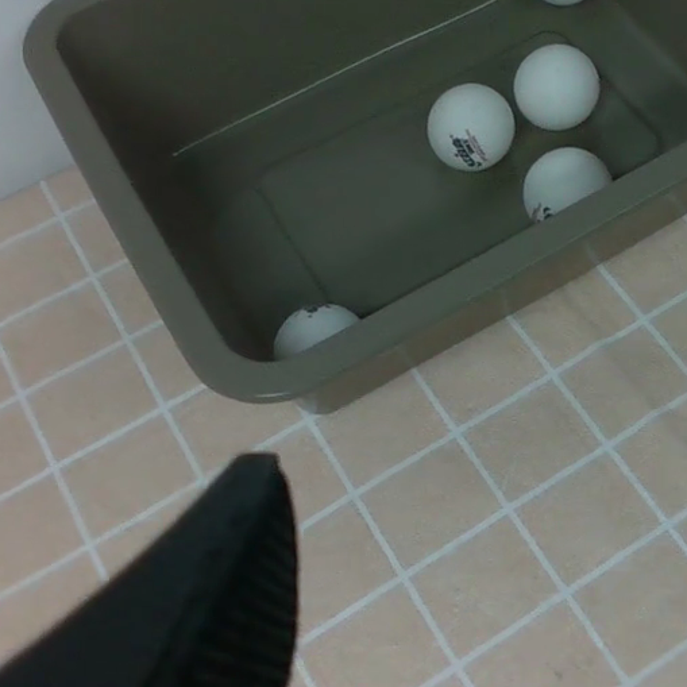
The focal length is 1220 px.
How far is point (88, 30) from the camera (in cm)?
52.3
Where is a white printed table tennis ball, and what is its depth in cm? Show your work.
Pixel: (473, 126)
Edges: (440, 157), (501, 96)
Apparent span = √((501 - 440)² + (157 - 96)²) = 86 px
Real span ≈ 3.9 cm
Depth = focal length × real span / apparent span = 1220 × 3.9 / 86 = 55.3 cm
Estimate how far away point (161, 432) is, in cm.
50.4
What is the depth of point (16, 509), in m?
0.489
